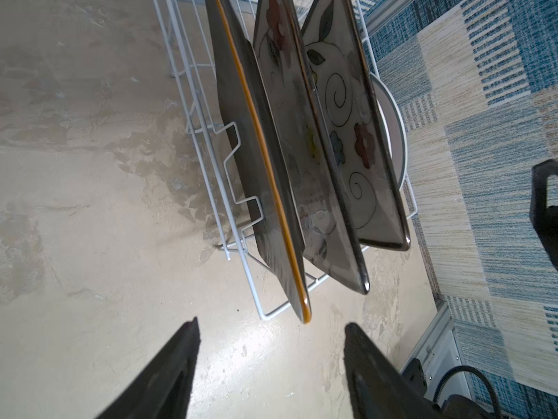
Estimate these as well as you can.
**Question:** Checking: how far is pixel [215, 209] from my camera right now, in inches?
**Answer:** Maybe 12.5 inches.

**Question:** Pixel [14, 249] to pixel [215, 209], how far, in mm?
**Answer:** Somewhere around 192 millimeters.

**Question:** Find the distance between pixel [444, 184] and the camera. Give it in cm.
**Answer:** Looks like 60.4 centimeters.

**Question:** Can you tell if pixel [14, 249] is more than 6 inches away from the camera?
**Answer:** Yes.

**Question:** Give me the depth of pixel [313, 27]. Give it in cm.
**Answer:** Somewhere near 22.0 centimeters.

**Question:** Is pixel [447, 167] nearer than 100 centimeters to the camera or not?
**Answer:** Yes.

